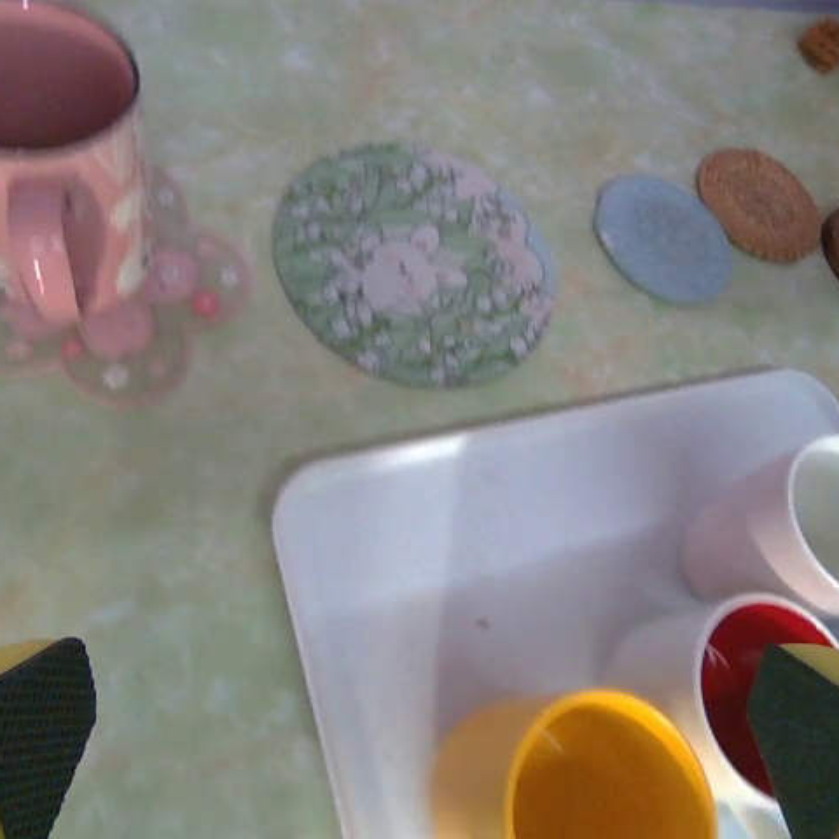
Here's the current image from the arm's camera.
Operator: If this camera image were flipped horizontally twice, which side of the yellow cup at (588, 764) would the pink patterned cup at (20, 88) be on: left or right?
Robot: left
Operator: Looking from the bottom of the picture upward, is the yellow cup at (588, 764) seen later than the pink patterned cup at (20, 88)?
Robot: no
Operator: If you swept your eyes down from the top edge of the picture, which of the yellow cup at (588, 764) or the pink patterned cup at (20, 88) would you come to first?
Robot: the pink patterned cup
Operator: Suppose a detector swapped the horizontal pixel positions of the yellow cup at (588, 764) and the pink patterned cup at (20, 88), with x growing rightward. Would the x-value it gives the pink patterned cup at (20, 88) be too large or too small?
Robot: too large
